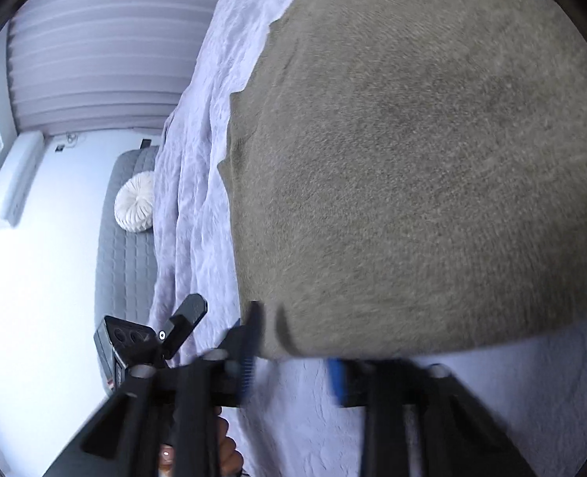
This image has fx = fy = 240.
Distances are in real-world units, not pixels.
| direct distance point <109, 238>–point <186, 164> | 86.1 cm |
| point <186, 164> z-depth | 69.1 cm |
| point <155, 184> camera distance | 110.0 cm |
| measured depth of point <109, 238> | 109.9 cm |
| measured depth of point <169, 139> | 112.4 cm |
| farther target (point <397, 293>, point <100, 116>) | point <100, 116> |
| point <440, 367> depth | 6.2 cm |
